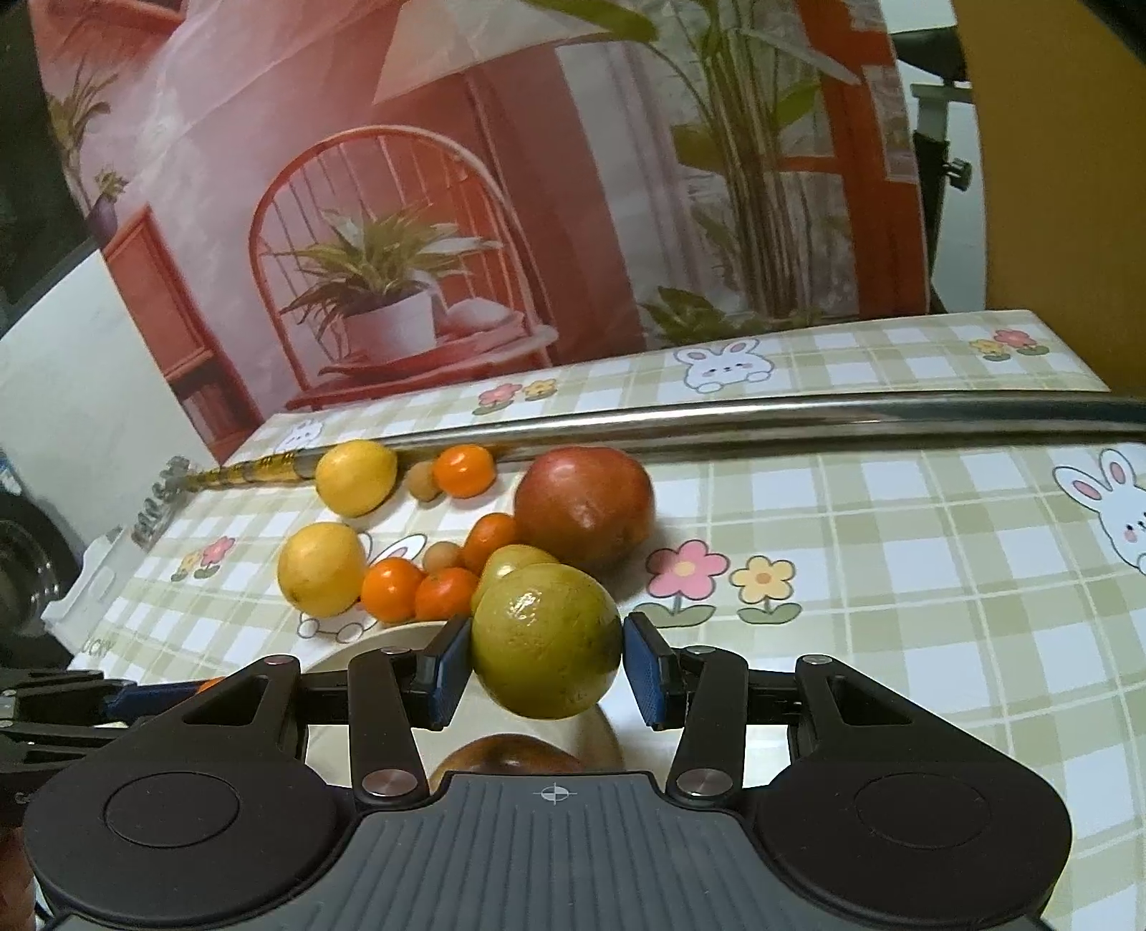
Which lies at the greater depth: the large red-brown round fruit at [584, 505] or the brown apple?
large red-brown round fruit
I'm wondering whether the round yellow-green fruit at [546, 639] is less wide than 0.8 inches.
No.
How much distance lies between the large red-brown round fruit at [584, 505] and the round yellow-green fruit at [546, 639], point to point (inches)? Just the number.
5.2
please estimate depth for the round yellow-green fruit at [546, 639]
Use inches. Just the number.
4.8
